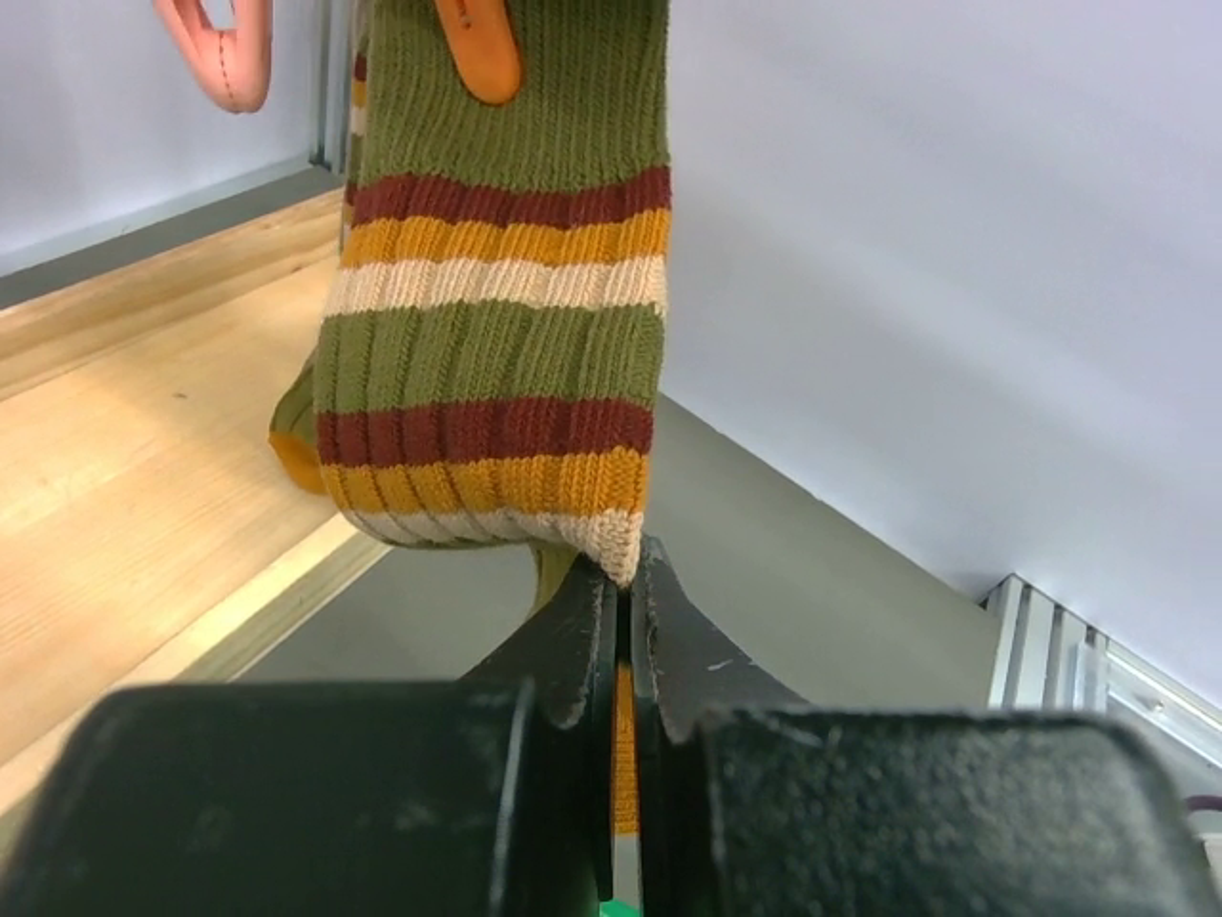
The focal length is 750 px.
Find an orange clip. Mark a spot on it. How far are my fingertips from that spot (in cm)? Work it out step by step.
Where the fingertips would meet: pixel (625, 556), depth ≈ 14.9 cm
Orange clip: pixel (478, 48), depth ≈ 14.1 cm
Ahead = object depth − fingertip depth = 14.1 − 14.9 = -0.8 cm
Right of the fingertips ≈ -2.8 cm
Down from the fingertips ≈ -9.7 cm
Straight-line distance = √(ahead² + right² + down²) = √((-0.8)² + (-2.8)² + (-9.7)²) = 10.1 cm
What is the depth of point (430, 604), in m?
0.435
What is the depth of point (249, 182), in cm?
64.0
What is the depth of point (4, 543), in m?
0.374
